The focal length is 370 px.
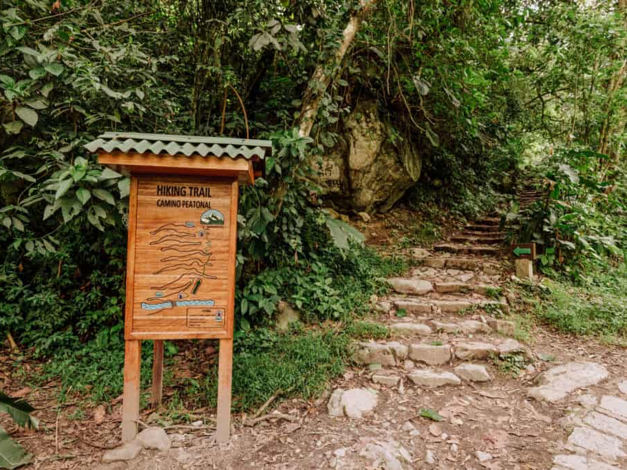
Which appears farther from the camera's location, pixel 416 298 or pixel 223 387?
pixel 416 298

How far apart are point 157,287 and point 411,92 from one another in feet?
17.5

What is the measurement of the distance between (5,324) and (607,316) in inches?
264

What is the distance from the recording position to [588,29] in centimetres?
551

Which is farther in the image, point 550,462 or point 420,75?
point 420,75

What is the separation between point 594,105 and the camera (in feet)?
21.3

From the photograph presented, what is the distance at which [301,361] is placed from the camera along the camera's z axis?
340 cm

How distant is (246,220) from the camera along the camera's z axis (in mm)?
3736

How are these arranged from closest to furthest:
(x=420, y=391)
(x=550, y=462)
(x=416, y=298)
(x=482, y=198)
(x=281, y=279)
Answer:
(x=550, y=462)
(x=420, y=391)
(x=281, y=279)
(x=416, y=298)
(x=482, y=198)

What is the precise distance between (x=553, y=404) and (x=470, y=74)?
13.4 feet

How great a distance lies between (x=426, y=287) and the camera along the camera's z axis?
5.17 m

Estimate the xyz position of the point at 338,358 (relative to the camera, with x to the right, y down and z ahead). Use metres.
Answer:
(0.24, 1.19, 3.54)

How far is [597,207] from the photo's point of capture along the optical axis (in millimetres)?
6335

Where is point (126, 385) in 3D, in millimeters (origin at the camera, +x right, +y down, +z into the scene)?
(-1325, 1068, 2662)

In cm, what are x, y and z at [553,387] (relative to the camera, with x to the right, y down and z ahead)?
(212, 135, 323)

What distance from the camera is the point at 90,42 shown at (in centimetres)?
346

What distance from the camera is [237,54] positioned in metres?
4.86

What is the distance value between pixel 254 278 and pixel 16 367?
238 centimetres

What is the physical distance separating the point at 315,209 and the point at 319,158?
1439 millimetres

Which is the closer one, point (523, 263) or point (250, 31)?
point (250, 31)

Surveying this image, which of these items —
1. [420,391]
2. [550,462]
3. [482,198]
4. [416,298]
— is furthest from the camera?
[482,198]

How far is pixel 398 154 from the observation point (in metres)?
7.22

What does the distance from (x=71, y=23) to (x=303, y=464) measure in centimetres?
422
